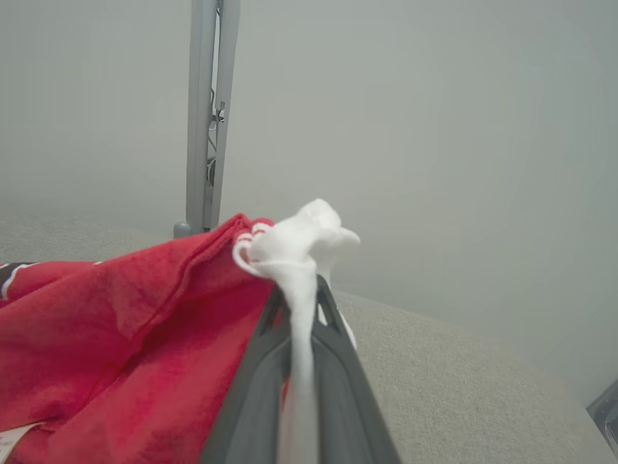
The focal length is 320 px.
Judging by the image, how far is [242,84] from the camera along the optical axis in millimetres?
553

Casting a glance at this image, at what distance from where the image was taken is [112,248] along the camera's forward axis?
33.0 cm

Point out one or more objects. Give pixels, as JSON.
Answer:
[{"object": "bunched white sleeve", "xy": [296, 245]}]

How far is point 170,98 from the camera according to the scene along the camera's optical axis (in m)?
0.57

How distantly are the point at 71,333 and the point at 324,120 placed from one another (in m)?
0.50

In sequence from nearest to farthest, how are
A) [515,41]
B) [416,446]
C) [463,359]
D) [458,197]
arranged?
[416,446]
[463,359]
[515,41]
[458,197]

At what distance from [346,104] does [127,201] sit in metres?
0.49

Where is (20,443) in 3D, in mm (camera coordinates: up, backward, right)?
(-89, -118, -122)

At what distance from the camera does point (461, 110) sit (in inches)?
19.75

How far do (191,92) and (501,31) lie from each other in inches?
18.98

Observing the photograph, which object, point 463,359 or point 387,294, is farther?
point 387,294

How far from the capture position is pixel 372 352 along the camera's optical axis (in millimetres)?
282

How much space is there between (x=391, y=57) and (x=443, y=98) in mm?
99

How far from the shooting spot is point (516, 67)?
18.39 inches

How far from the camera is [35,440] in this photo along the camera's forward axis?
0.394 ft

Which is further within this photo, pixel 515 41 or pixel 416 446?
pixel 515 41

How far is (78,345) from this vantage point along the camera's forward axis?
12.1cm

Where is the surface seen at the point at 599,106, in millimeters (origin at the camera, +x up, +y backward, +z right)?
(176, -461, 407)
